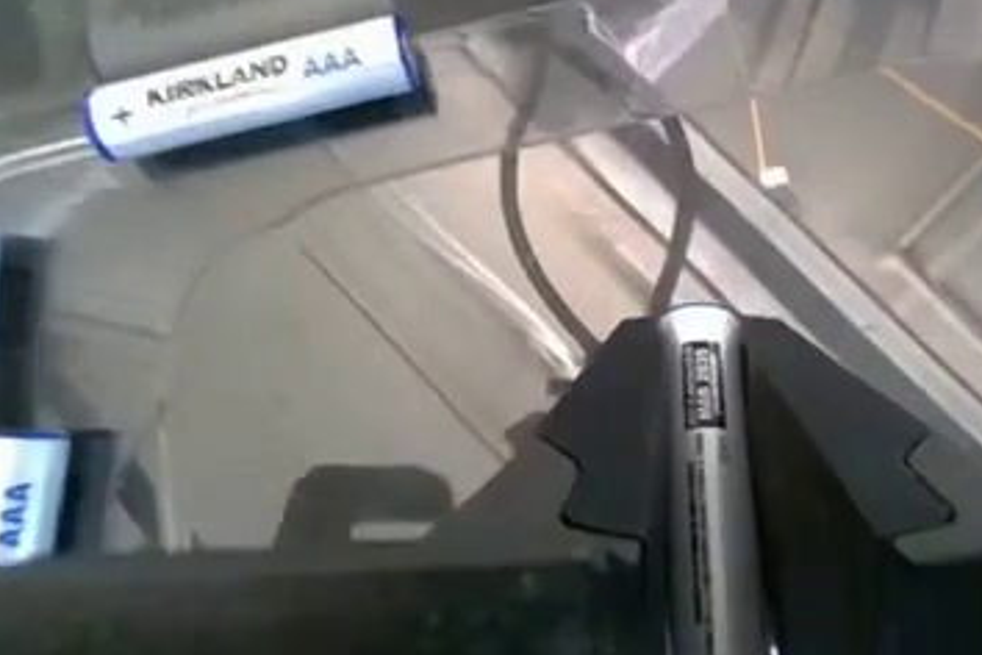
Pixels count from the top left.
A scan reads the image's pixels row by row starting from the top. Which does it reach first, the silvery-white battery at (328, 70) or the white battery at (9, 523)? the silvery-white battery
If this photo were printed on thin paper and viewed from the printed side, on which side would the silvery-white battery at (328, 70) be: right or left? left
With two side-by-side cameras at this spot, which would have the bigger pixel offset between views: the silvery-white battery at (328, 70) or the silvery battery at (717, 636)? the silvery battery
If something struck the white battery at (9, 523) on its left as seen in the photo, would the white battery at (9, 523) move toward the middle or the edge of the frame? the middle
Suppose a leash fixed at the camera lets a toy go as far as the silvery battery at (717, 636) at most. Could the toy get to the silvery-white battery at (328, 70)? no
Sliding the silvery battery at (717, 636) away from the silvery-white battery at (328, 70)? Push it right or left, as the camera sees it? right
